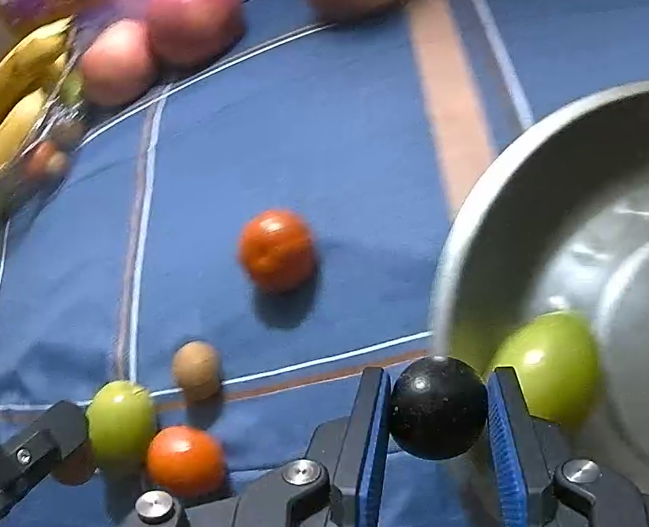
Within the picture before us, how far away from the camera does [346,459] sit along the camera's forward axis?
85 millimetres

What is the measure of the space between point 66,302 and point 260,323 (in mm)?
172

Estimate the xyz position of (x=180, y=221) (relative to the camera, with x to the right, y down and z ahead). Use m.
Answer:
(-0.089, -0.025, 0.286)

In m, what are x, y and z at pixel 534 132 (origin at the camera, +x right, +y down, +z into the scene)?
(0.084, -0.054, 0.178)

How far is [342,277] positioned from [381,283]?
2.0cm

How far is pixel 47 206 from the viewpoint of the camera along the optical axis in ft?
1.217

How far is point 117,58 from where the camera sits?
0.336 m

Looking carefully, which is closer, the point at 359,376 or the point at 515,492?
the point at 515,492

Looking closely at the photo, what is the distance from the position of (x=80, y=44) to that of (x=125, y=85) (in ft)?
0.289

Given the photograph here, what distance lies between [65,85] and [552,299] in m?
0.402

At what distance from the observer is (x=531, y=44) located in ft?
0.761

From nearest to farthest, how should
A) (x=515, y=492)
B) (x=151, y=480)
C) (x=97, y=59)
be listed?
(x=515, y=492)
(x=151, y=480)
(x=97, y=59)

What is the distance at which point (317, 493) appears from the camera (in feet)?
0.252

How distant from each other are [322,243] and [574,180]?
122 mm

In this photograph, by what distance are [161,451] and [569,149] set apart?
0.724 ft

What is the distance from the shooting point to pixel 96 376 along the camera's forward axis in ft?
0.889

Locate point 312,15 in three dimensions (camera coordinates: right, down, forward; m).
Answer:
(-0.016, -0.179, 0.319)

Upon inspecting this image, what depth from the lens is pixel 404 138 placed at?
23.9 centimetres

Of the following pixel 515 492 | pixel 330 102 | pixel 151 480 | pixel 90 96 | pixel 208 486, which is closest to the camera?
pixel 515 492

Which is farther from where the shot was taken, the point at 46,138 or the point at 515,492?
the point at 46,138

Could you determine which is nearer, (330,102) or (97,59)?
(330,102)

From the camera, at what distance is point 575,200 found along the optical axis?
185 mm

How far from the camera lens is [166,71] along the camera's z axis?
0.366 meters
